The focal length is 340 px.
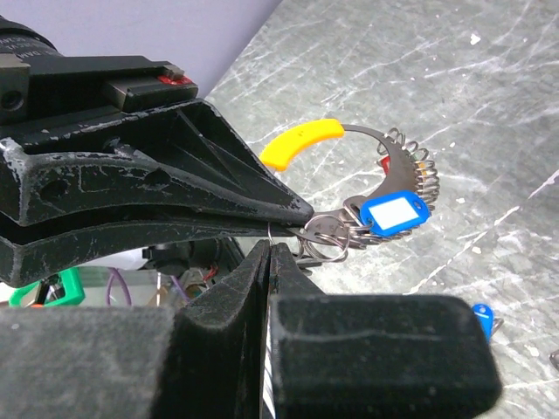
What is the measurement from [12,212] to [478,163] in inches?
16.96

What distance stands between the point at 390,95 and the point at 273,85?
8.14 inches

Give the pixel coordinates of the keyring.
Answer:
(270,233)

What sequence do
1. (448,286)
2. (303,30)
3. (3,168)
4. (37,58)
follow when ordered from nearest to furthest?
1. (3,168)
2. (37,58)
3. (448,286)
4. (303,30)

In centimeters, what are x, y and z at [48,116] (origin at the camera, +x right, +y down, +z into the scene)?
(-7.9, -3.0, 11.3)

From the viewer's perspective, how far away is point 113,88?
0.126 meters

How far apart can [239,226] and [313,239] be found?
0.038 metres

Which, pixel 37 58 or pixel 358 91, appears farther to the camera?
pixel 358 91

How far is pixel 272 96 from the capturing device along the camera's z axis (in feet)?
1.905

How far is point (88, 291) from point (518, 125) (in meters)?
0.864

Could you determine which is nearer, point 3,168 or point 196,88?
point 3,168

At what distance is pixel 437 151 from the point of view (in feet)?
1.394

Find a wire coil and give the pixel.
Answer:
(421, 168)

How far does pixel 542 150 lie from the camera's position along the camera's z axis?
36.7cm

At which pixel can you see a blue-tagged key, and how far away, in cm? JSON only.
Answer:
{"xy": [395, 212], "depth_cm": 18.3}

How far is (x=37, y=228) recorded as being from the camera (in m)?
0.108

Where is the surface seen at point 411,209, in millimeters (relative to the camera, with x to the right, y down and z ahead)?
(69, 2, 187)

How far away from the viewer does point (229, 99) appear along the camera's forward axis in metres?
0.634

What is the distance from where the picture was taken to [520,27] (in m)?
0.398

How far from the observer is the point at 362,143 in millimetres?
480
